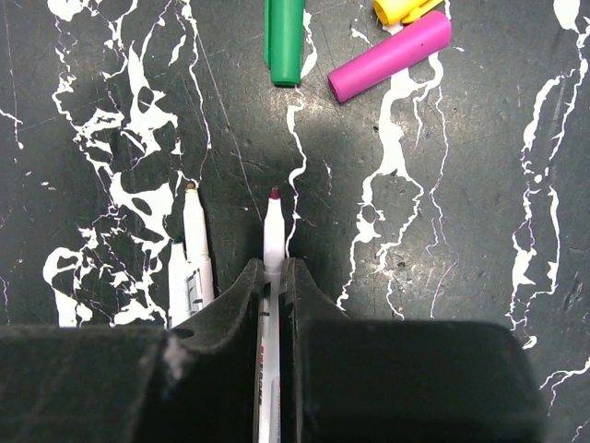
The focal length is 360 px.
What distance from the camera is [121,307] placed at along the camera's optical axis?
0.532ft

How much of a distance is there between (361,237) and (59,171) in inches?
5.07

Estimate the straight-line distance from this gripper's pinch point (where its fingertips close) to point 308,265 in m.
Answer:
0.014

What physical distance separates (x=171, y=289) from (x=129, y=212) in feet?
0.121

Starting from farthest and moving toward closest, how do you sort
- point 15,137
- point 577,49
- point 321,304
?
point 15,137 > point 577,49 > point 321,304

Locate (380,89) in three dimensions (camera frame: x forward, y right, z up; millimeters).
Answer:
(135, 32, 50)

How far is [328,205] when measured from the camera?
14.6 cm

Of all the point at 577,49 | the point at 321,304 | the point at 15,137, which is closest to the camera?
the point at 321,304

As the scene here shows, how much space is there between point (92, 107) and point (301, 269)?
0.347 feet

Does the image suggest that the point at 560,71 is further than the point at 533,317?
No

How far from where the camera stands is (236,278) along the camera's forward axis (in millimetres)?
155

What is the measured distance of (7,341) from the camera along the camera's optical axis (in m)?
0.032

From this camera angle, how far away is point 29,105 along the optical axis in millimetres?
145

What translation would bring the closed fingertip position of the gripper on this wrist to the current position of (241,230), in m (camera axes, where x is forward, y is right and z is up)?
(0.001, -0.015, 0.015)

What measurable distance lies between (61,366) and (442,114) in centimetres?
14.0

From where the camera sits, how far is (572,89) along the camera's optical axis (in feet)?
0.428

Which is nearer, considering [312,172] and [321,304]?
[321,304]

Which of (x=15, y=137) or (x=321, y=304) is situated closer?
(x=321, y=304)

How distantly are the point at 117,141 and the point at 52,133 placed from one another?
0.028 m

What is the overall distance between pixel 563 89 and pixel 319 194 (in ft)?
0.318

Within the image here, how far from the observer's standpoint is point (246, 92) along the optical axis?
13.8 cm

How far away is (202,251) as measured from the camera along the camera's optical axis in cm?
14.7

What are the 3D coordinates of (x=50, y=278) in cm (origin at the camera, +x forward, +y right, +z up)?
(16.1, -11.0, -2.4)

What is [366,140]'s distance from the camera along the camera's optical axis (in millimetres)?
139

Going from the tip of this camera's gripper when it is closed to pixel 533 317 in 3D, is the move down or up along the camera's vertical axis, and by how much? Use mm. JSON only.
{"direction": "down", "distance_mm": 22}

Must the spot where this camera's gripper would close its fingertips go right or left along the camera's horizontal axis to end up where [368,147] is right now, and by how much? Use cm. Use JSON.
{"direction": "right", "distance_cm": 3.6}

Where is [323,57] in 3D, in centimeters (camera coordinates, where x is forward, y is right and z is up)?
(13.4, 1.0, 6.2)
